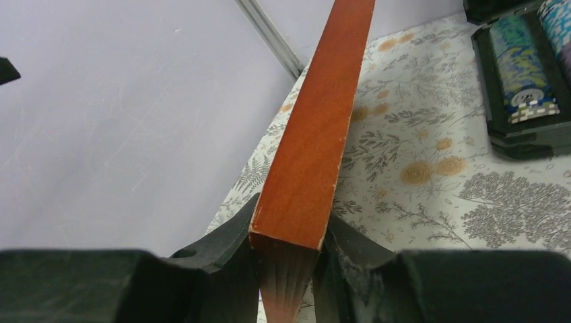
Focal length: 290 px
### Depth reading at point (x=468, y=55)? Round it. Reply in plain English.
It's about 46 cm away.

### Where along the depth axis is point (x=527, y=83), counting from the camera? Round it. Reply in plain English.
It's about 29 cm away.

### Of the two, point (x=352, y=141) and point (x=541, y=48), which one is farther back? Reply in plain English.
Point (x=352, y=141), I'd say.

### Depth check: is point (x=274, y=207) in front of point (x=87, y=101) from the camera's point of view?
Yes

